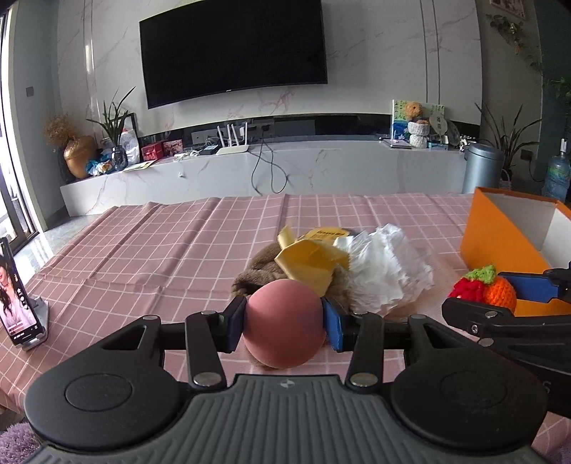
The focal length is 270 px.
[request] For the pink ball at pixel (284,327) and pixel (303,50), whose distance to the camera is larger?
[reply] Pixel (303,50).
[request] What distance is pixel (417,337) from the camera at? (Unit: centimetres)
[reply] About 7.9 cm.
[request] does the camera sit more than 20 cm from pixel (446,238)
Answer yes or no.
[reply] Yes.
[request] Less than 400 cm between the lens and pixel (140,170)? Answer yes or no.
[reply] Yes.
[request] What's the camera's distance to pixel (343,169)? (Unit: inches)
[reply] About 59.1 in.
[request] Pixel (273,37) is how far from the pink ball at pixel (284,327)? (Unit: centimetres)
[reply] About 166.0 cm.
